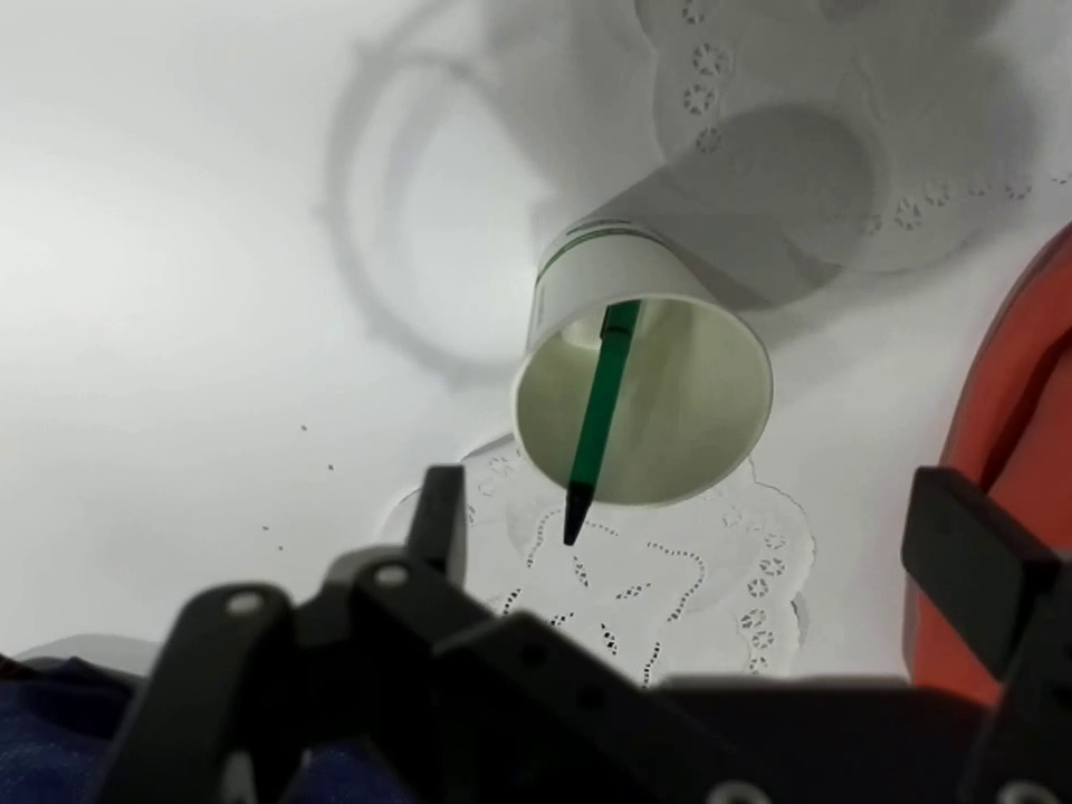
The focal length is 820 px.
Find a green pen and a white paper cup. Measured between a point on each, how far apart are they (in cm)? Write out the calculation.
Green pen: pixel (599, 411), depth ≈ 28.4 cm
White paper cup: pixel (689, 409), depth ≈ 29.9 cm
Offset across the image ≈ 3.4 cm
Depth offset = 29.9 - 28.4 = 1.5 cm
Distance = sqrt(offset across the image^2 + depth offset^2) = sqrt(3.4^2 + 1.5^2) = 3.7 cm
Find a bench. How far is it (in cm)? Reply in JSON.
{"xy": [121, 302], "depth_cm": 35.9}
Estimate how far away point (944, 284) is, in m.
0.378
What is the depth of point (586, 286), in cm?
27.2
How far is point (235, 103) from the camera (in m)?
0.319
